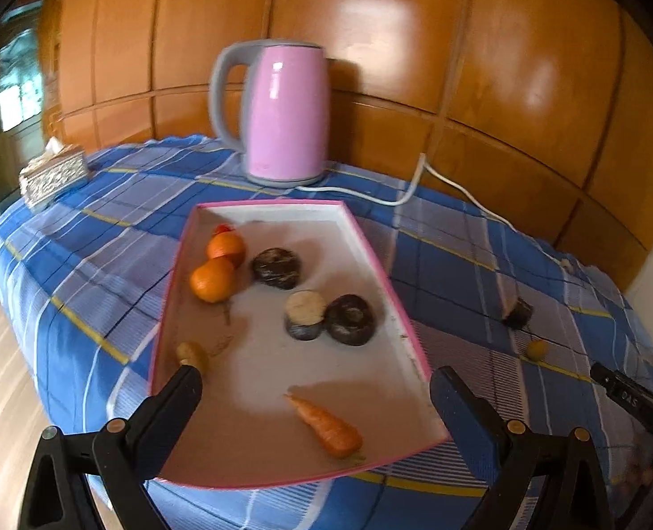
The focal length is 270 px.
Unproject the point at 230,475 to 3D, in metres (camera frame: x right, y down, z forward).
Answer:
(-0.059, 0.129, 0.125)

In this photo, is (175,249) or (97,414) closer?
(97,414)

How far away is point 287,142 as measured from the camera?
0.390m

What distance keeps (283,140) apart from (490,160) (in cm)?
42.2

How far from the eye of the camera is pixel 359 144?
549mm

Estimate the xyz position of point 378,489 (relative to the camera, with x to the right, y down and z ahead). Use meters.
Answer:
(0.037, 0.146, 0.133)

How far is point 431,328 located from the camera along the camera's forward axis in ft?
0.833

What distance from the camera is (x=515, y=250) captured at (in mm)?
416

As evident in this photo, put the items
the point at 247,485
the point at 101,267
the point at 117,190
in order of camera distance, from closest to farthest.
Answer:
the point at 247,485 < the point at 101,267 < the point at 117,190

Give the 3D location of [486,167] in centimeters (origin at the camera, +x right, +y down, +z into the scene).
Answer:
(33.9, -21.4, 48.7)

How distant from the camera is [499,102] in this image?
1.292 ft

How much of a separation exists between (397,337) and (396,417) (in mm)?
67

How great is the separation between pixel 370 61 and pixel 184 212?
0.452 meters

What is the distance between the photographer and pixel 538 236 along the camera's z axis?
0.518m

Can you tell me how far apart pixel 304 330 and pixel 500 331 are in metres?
0.232

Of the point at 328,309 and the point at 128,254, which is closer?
the point at 328,309

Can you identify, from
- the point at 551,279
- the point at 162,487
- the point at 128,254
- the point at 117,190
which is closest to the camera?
the point at 162,487

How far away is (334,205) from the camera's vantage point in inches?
13.86

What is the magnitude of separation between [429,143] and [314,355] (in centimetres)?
49.6

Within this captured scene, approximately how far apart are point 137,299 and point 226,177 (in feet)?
0.973

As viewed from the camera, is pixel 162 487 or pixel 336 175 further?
pixel 336 175

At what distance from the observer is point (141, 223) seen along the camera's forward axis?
0.325 metres

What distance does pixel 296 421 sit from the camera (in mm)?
162
